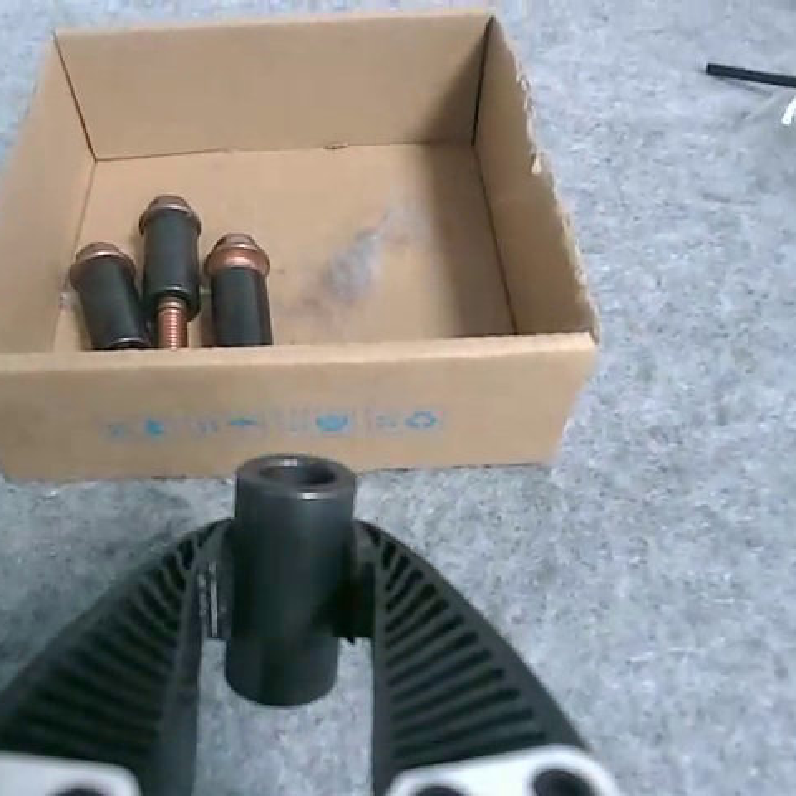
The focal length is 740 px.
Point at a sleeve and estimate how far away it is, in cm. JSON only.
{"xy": [289, 614], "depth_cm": 11.8}
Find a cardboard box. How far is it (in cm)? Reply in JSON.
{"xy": [277, 415], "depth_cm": 18.3}
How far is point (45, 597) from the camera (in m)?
0.188
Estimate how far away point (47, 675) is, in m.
0.086
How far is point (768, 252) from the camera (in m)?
0.255
